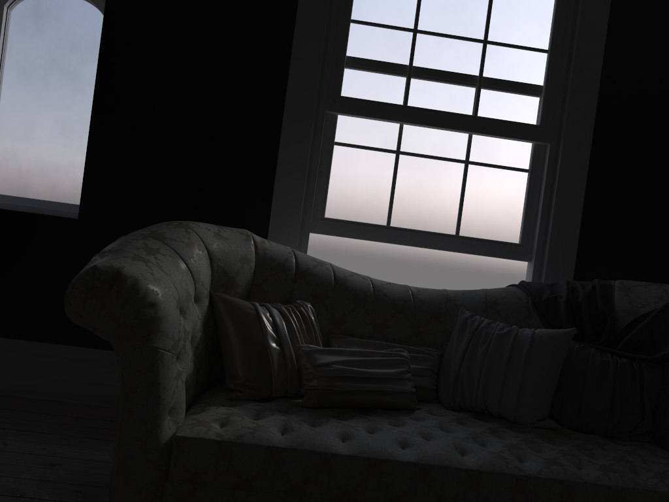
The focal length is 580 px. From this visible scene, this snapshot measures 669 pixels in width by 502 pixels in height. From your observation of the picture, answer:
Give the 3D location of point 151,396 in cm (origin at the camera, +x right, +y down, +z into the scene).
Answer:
(-58, 43, 184)

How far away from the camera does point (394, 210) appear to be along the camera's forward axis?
3516mm

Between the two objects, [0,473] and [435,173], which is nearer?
[0,473]

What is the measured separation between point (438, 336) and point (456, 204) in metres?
1.02

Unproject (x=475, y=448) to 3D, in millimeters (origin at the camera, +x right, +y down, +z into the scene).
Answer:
(501, 660, 2063)

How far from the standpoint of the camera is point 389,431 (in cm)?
212

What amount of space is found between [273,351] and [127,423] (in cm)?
69

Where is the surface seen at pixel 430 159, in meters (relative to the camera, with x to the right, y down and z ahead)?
(0.58, -0.62, 3.52)

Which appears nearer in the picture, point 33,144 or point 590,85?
point 590,85

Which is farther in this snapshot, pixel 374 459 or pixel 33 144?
pixel 33 144

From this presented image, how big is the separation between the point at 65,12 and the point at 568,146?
328 centimetres

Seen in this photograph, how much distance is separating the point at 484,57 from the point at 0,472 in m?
3.27

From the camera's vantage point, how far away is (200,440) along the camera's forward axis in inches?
74.2

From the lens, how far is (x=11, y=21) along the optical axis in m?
3.72

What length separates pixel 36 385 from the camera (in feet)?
11.2

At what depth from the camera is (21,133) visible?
147 inches

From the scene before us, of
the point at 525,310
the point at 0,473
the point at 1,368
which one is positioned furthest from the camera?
the point at 1,368

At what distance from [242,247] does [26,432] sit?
56.5 inches

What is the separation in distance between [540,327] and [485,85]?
1515mm

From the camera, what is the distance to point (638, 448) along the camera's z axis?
7.66 ft

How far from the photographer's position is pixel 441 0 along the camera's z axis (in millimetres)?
3455

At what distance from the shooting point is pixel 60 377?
3429 millimetres

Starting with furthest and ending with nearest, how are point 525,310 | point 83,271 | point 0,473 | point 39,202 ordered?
point 39,202, point 525,310, point 0,473, point 83,271
